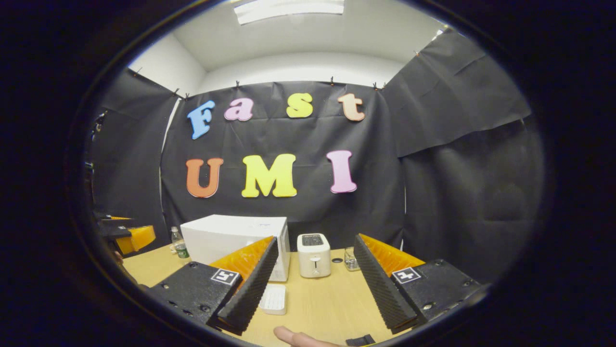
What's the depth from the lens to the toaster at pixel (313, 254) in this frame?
around 505 millimetres

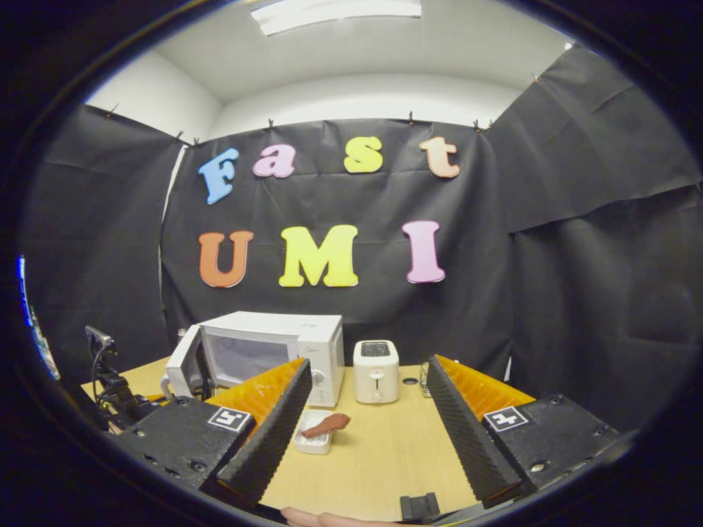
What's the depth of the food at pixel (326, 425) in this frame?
around 370 millimetres

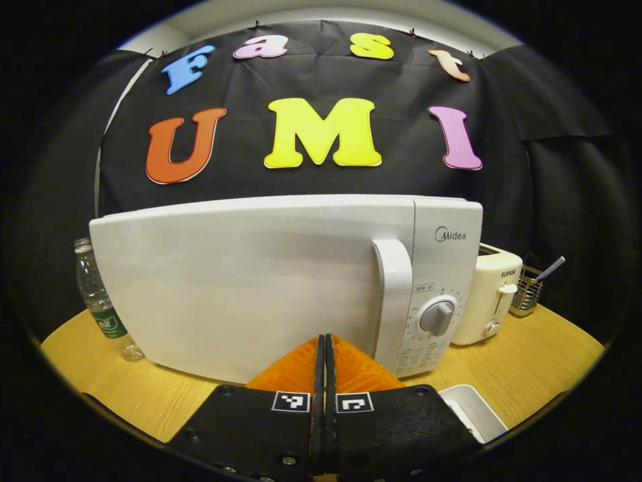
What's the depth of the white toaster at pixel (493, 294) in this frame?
around 205 millimetres

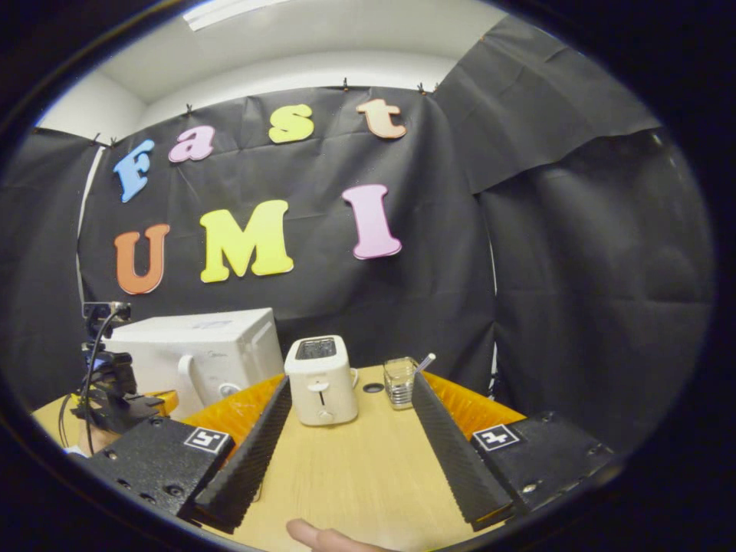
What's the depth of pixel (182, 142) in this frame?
around 691 millimetres

